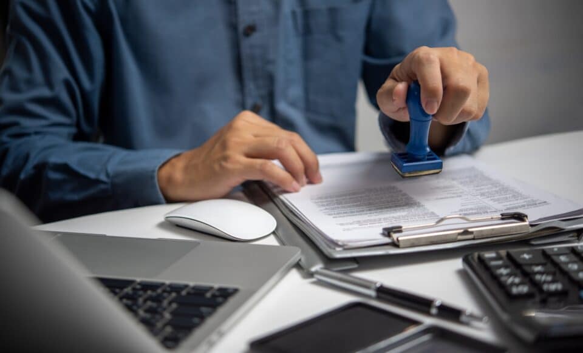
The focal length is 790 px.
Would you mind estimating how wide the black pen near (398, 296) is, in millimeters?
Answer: 10 millimeters
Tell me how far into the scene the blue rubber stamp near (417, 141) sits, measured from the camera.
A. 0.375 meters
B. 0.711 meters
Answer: B.
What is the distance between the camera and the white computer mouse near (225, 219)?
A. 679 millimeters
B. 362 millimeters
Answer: A.
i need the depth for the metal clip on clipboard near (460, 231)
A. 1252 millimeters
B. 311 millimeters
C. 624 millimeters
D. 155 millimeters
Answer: C.
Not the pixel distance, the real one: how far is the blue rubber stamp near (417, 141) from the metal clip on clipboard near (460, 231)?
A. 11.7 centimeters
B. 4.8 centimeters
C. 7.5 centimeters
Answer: A.
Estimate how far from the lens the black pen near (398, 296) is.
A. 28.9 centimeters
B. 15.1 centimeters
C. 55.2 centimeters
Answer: C.
